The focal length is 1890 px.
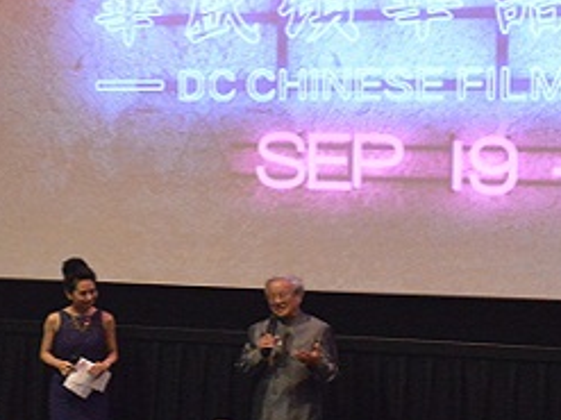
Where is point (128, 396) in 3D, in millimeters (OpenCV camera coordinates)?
(-804, 984, 9971)

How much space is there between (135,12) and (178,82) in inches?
17.7

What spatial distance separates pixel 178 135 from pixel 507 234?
1.85 m

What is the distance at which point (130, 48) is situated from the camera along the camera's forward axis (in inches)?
388

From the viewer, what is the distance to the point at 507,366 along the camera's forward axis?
9062 millimetres

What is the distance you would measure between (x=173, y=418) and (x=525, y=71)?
104 inches

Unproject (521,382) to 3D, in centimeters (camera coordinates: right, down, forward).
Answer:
(114, 82, 904)

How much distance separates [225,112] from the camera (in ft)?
31.4

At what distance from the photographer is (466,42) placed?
897cm

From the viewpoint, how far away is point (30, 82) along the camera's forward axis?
10209 mm

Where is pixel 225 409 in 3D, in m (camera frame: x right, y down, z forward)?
(-0.28, 1.02, 9.70)

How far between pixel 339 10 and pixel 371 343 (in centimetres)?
164

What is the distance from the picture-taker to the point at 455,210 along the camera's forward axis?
9075mm

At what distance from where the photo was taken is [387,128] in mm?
9167

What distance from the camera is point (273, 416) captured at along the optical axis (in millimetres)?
8945

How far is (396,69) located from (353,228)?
81cm

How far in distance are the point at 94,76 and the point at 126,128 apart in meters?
0.33

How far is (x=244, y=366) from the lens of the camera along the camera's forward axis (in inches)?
347
